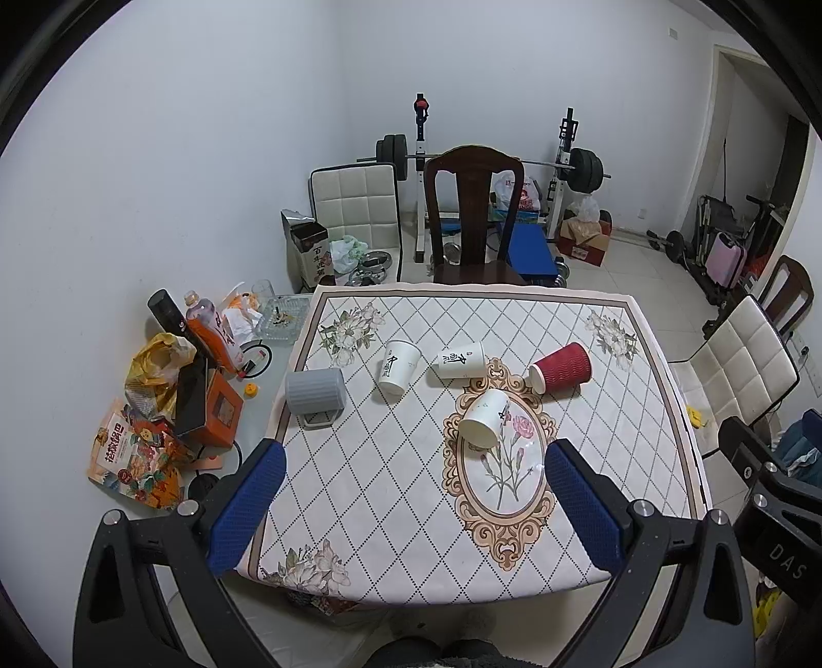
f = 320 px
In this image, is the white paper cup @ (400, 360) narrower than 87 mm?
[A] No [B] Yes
B

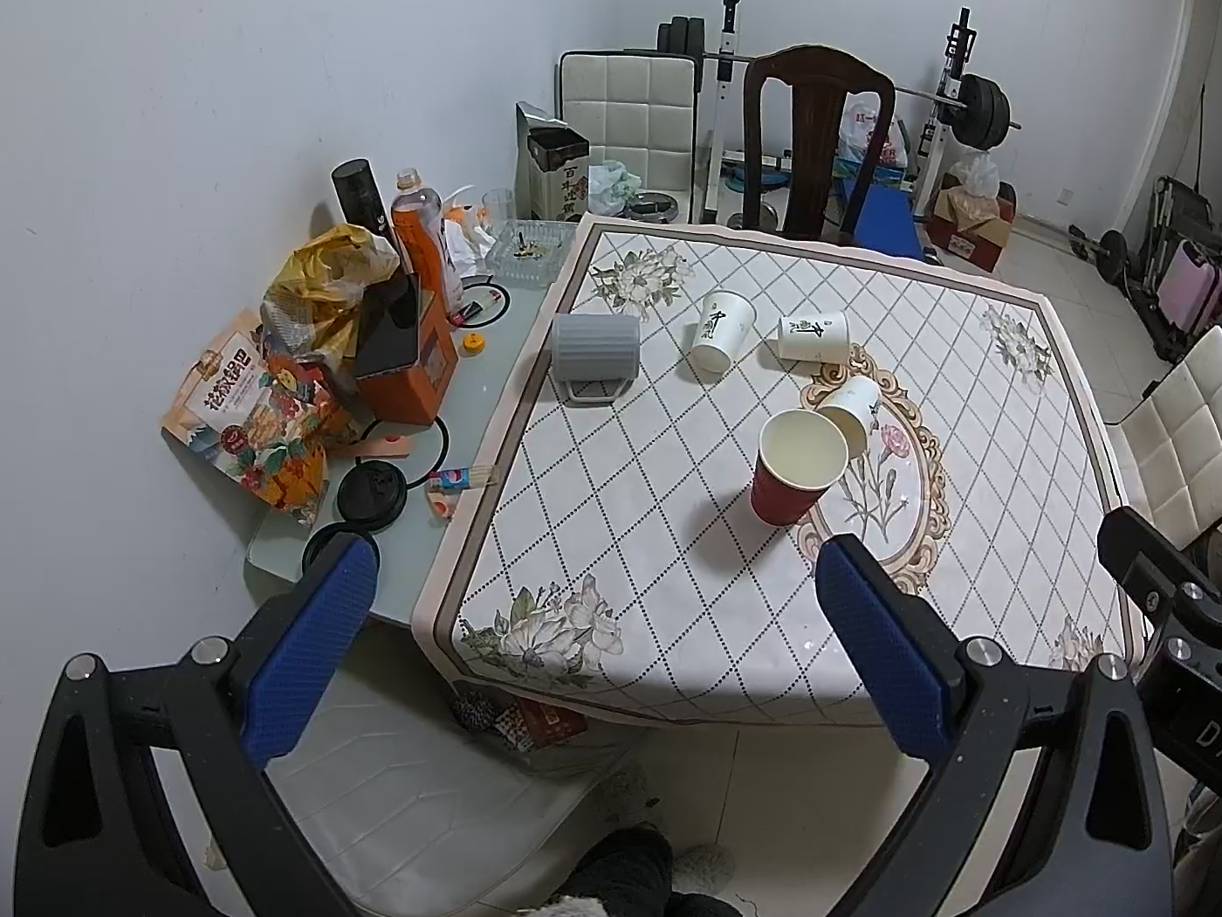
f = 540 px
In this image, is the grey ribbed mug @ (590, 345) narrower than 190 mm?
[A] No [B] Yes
B

